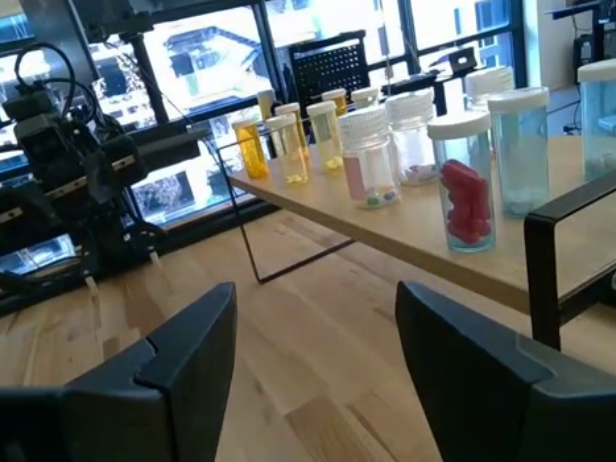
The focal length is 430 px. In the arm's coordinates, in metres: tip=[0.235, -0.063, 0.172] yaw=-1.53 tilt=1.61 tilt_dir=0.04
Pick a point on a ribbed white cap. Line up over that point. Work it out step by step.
Ribbed white cap: at (363, 126)
Spot straight below the gripper: below the picture
Error right in the picture ≈ 0.044 m
Error up in the picture ≈ 0.180 m
Picture right, in the arm's axes = (cos(yaw), sin(yaw)) = (cos(-1.53), sin(-1.53)) = (0.041, -0.999)
Picture up, in the arm's axes = (-sin(yaw), cos(yaw)) = (0.999, 0.041)
Move = error right × picture right + error up × picture up = 0.044 × (0.041, -0.999) + 0.180 × (0.999, 0.041) = (0.182, -0.037) m
Target = tip + move = (0.235, -0.063) + (0.182, -0.037) = (0.417, -0.100) m
Distance to move = √(0.182² + (-0.037)²) = 0.186 m
Lined up already (within 0.02 m)? 0.186 ≥ 0.02, so no
